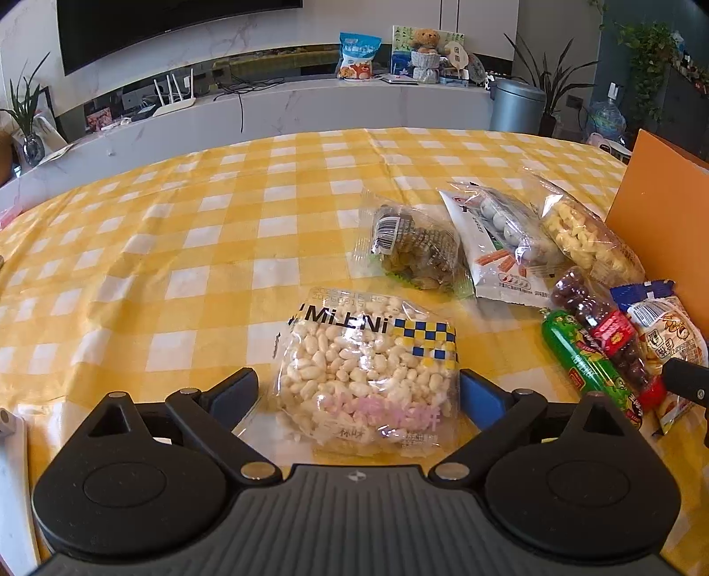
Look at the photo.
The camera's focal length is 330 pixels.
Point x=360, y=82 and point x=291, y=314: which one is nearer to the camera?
point x=291, y=314

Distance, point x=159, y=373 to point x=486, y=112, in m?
1.707

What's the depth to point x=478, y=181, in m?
0.314

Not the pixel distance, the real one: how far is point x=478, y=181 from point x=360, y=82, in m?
1.275

